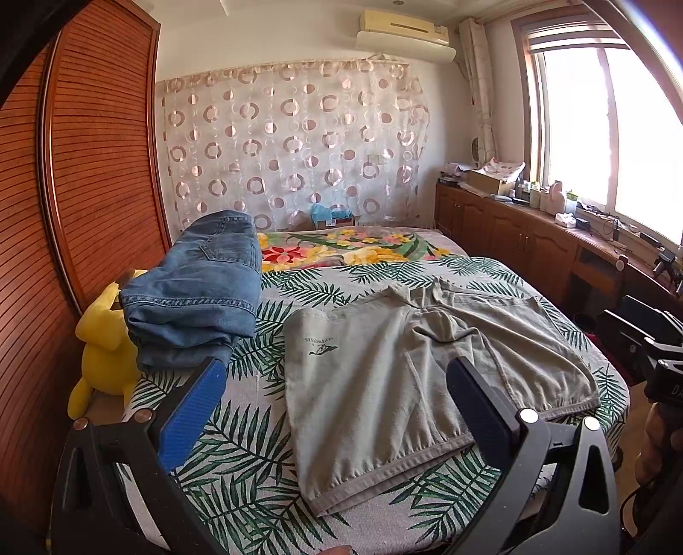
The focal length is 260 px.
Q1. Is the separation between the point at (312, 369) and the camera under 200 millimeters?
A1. nope

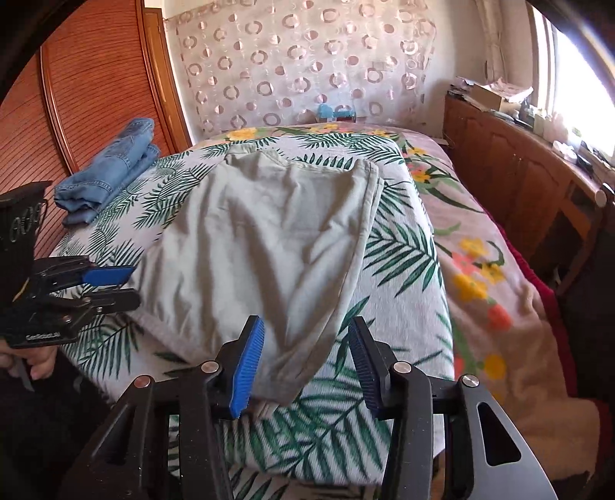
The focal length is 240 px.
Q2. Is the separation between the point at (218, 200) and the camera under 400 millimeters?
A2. yep

